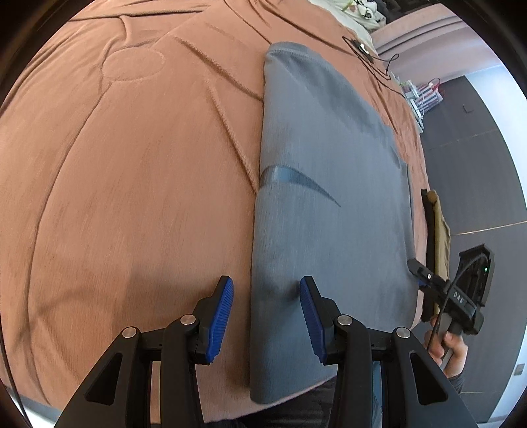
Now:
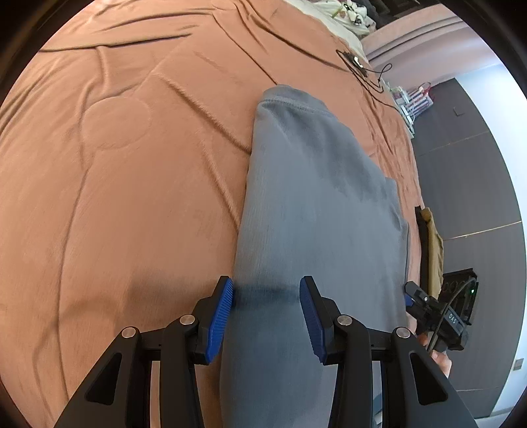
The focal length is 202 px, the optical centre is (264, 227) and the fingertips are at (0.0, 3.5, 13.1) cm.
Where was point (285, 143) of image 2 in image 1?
[291, 80]
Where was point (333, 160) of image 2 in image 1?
[334, 97]
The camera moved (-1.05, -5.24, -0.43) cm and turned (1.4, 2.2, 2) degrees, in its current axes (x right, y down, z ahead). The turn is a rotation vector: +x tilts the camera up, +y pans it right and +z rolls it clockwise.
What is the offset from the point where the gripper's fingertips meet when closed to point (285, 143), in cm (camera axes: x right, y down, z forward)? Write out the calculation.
In image 1: (291, 80)
Lens distortion: too large to triangulate
Depth by eye ~ 15.9 cm
Right of the camera ~ 1.8 cm
Down from the camera ~ -7.1 cm
Offset = (right, down, depth) - fingertips = (1.8, -7.1, 15.9) - (0.0, 3.5, 13.1) = (1.8, -10.6, 2.8) cm
If I closed now, would that point be between the fingertips? no
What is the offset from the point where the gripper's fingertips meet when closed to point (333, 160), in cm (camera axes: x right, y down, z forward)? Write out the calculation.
In image 1: (334, 97)
Lens distortion: too large to triangulate
Depth by eye ~ 19.2 cm
Right of the camera ~ 7.2 cm
Down from the camera ~ -7.0 cm
Offset = (right, down, depth) - fingertips = (7.2, -7.0, 19.2) - (0.0, 3.5, 13.1) = (7.2, -10.5, 6.1) cm
If I closed now, would that point be between the fingertips? no
